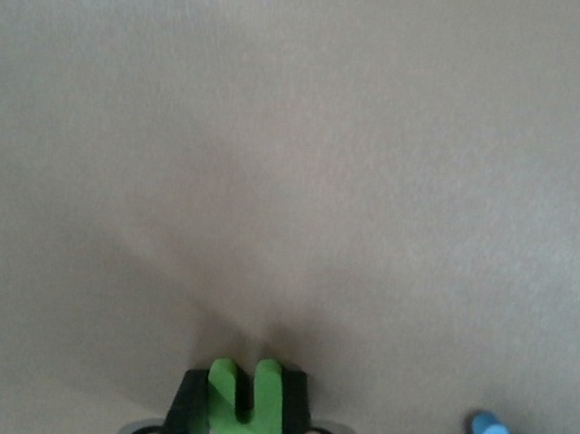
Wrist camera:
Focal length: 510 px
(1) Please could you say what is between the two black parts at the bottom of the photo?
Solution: A green piece with two rounded prongs
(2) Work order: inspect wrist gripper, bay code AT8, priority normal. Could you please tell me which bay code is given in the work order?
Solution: The bay code given is AT8.
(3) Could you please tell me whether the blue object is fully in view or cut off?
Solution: It is cut off by the bottom edge of the photo.
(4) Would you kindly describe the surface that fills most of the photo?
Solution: It is a plain, greyish-beige surface with a slight sheen.
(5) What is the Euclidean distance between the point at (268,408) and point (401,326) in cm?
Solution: 4.6 cm.
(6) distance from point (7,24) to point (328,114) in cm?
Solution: 9.3 cm.
